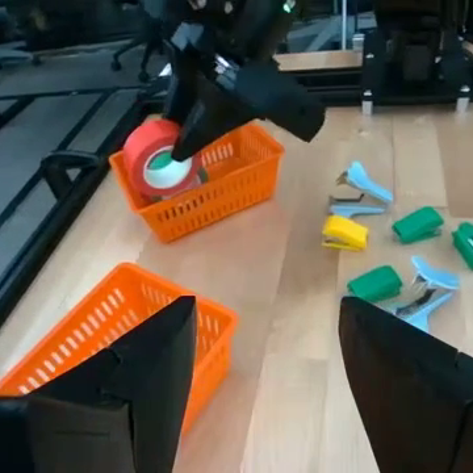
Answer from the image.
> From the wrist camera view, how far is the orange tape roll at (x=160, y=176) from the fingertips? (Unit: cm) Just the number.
28.4
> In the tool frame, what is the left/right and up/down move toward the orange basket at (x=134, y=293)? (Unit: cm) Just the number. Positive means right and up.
[-8.4, -9.9]
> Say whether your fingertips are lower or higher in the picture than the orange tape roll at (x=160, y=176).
lower
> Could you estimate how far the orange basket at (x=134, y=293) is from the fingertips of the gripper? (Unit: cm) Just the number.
24.3
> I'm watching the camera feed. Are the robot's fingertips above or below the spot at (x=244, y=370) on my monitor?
above
